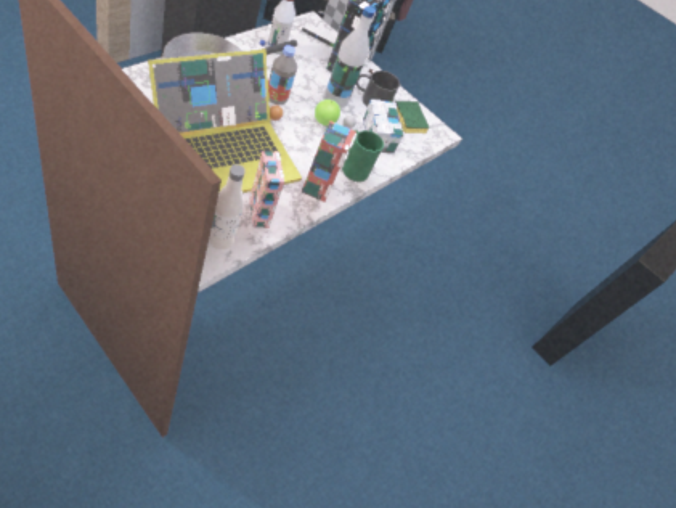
Do you think the box at pixel 328,161 or the bottle at pixel 281,21 is closer to the camera?
a. the box b. the bottle
-> a. the box
In this image, which is closer: the spot at pixel 378,307 or the spot at pixel 440,225?
a. the spot at pixel 378,307 b. the spot at pixel 440,225
-> a. the spot at pixel 378,307
Tell me if the spot at pixel 199,131 is beyond 1.1 m from the camera.
a. Yes b. No
-> a. Yes
Is the spot at pixel 418,113 out past 4 m from the camera?
a. Yes b. No
-> b. No
Checking: how far is the spot at pixel 196,114 from my camera right now?
a. 0.6 m b. 1.4 m c. 1.0 m d. 0.4 m
-> b. 1.4 m
Which is closer: the spot at pixel 283,36, the spot at pixel 346,217?
a. the spot at pixel 283,36 b. the spot at pixel 346,217
-> a. the spot at pixel 283,36
